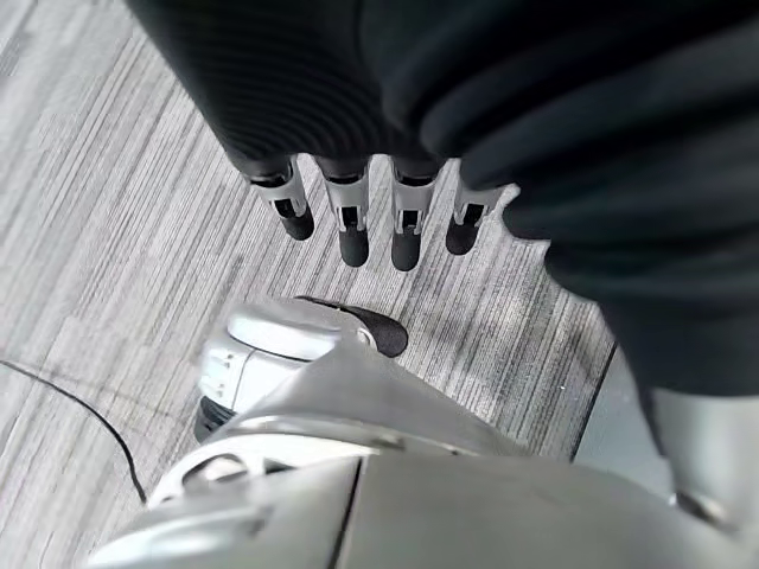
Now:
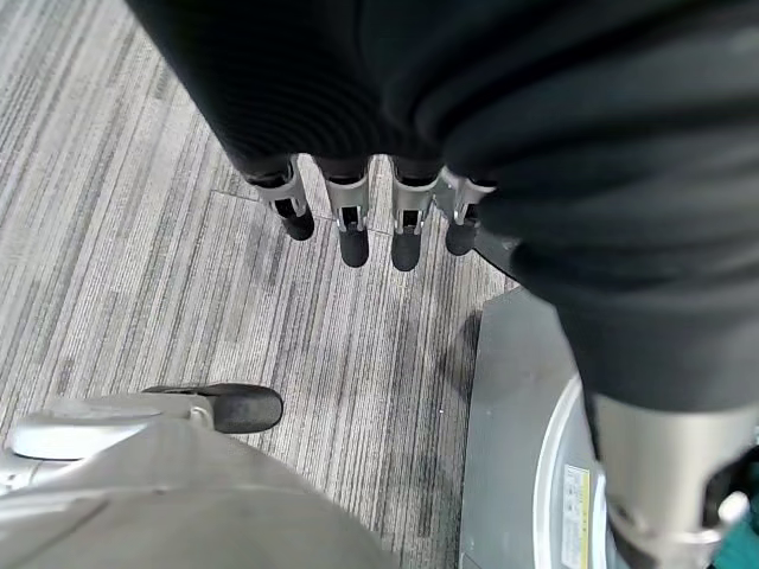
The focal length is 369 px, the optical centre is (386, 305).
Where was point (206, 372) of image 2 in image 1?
[346, 294]
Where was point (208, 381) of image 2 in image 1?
[347, 301]
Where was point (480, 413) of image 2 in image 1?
[614, 397]
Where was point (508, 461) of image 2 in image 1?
[644, 452]
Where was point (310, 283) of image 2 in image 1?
hidden
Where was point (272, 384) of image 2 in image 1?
[399, 319]
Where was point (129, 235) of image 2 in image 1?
hidden
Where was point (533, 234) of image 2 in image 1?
on the gripper
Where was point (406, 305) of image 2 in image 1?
hidden
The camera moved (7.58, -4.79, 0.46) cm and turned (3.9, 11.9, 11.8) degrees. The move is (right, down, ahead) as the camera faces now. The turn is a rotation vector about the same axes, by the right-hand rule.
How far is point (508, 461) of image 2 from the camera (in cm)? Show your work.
Same point in image 1: (644, 452)
Lens distortion: small
Without the rotation = (644, 452) rotated by (-3.9, -11.9, -11.8) degrees = (571, 419)
Parallax in x = 571 - 508 = 63 px
Pixels from centre = 571 - 386 = 185 px
Depth = (focal length × move right - pixels from centre × move ahead) / parallax = (369 × 7.58 - 185 × 0.46) / 63 = (2797.02 - 85.1) / 63 = 2711.92 / 63 = 43.0 cm
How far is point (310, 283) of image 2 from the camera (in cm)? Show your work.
Same point in image 1: hidden, so can't triangulate
Estimated depth ≈ 53.8 cm
